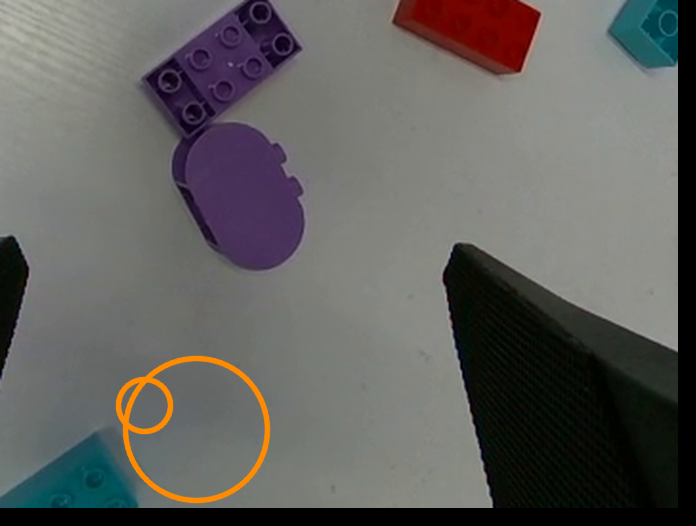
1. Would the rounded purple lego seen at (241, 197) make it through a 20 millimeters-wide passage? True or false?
false
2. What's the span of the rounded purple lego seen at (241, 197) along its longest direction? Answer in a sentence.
The object referred to as the rounded purple lego seen at (241, 197) is roughly 64 millimeters long.
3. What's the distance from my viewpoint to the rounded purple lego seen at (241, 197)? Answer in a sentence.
The camera depth at the rounded purple lego seen at (241, 197) is 301 millimeters.
